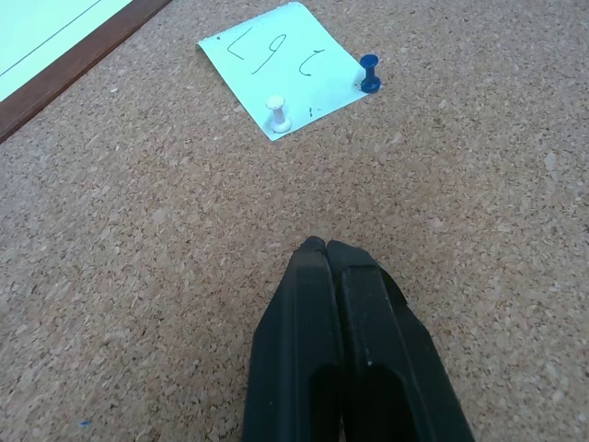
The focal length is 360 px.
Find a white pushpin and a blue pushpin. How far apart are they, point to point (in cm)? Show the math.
White pushpin: at (277, 113), depth ≈ 12.8 cm
Blue pushpin: at (369, 72), depth ≈ 13.5 cm
Offset across the image ≈ 3.9 cm
Depth offset = 13.5 - 12.8 = 0.7 cm
Total distance = √(offset across the image² + depth offset²) = √(3.9² + 0.7²) = 4.0 cm
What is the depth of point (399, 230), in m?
0.109
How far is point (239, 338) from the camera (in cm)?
9.6
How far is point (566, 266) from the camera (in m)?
0.100
